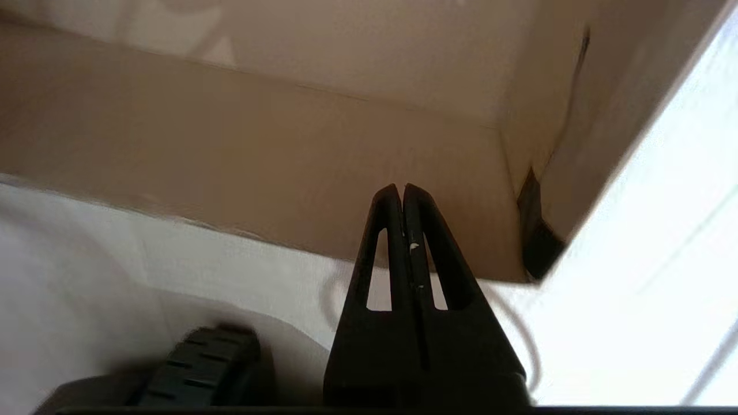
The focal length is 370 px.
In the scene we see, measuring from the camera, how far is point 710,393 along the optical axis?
34.3 centimetres

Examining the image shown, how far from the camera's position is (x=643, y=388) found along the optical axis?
35.8cm

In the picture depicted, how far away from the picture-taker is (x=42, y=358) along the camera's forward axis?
51.9cm

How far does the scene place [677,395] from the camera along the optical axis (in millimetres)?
344

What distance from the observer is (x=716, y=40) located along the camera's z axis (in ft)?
0.582
